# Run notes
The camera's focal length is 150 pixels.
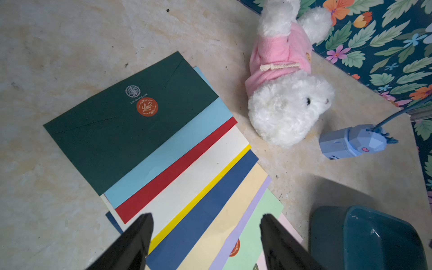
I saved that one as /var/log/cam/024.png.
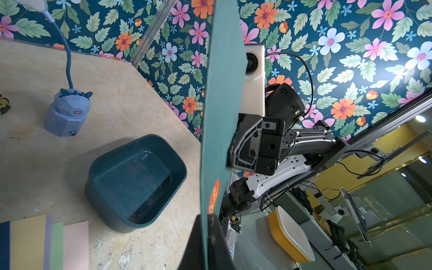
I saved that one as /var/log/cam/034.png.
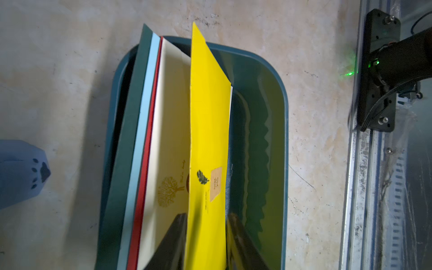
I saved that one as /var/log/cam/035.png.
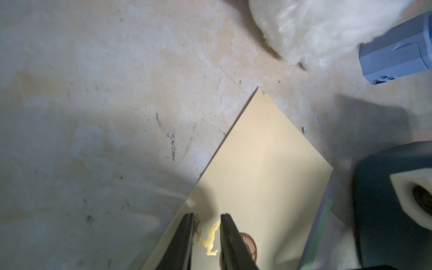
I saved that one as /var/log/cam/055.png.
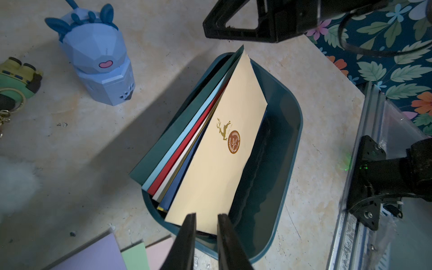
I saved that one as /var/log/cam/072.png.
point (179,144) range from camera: 0.14 m
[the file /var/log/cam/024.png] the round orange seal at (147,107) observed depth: 0.24 m
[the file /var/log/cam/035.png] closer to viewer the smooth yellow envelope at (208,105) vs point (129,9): The smooth yellow envelope at (208,105)
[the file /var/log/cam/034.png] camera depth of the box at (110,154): 0.33 m
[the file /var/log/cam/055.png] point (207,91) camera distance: 0.11 m
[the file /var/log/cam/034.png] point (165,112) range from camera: 0.75 m
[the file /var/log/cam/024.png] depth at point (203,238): 0.22 m
